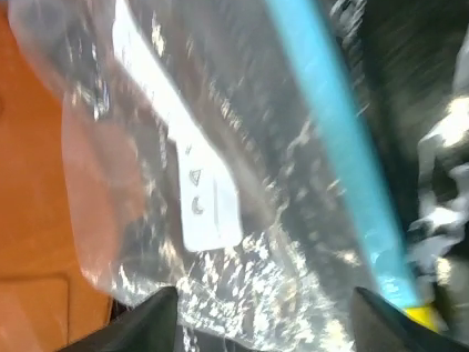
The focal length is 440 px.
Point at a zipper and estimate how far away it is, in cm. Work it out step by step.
Position in the image: (336, 132)
Opposite edges: (327, 154), (368, 138)
Span in the image = sqrt((368 - 327)**2 + (154 - 138)**2) = 44 px
Real span ~ 1.5 cm
Distance from the camera = focal length * real span / span in the image = 440 * 1.5 / 44 = 15.0 cm
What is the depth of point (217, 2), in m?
0.182
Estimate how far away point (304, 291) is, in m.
0.196
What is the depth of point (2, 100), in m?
0.245
